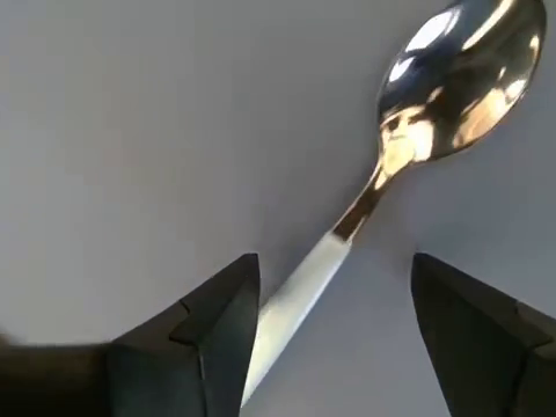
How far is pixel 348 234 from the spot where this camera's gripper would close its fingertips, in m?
0.013

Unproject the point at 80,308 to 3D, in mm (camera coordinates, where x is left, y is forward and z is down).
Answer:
(82, 162, 42)

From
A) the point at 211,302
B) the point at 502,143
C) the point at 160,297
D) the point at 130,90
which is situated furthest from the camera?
the point at 160,297

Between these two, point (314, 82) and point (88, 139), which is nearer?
point (314, 82)

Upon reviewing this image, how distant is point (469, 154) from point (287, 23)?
6.2 centimetres

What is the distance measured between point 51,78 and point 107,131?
0.023 m

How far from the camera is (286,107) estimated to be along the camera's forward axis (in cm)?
11.1

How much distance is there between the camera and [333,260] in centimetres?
11.7

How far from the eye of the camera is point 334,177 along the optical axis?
0.378 ft

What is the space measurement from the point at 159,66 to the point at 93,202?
5.6cm

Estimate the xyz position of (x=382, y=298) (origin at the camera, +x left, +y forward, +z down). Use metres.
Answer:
(-0.035, 0.125, 0.030)

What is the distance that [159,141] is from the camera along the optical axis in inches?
4.92

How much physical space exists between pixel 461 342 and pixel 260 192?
7.3 centimetres

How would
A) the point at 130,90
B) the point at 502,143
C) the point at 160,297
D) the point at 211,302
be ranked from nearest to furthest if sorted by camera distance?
the point at 211,302 < the point at 502,143 < the point at 130,90 < the point at 160,297

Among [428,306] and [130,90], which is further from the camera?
[130,90]

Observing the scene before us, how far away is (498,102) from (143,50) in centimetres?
10.1

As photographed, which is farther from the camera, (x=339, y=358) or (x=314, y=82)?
(x=339, y=358)

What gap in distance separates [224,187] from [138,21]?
54 mm

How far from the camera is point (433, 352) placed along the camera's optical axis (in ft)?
0.280

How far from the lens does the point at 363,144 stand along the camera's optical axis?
0.109 meters

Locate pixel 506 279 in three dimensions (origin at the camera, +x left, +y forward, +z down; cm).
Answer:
(-7.1, 11.2, 2.2)

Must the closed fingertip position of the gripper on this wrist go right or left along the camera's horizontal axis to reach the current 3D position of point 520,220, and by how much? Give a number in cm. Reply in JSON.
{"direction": "right", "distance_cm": 5.2}

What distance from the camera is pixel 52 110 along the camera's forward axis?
13.0 cm

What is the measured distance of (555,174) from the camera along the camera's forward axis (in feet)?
0.323

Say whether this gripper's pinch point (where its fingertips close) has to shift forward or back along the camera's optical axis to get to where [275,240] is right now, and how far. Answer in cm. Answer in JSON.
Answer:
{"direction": "forward", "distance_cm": 2.0}

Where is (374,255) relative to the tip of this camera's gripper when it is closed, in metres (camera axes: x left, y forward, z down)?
(-0.013, 0.013, -0.004)

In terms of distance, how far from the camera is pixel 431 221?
0.368 ft
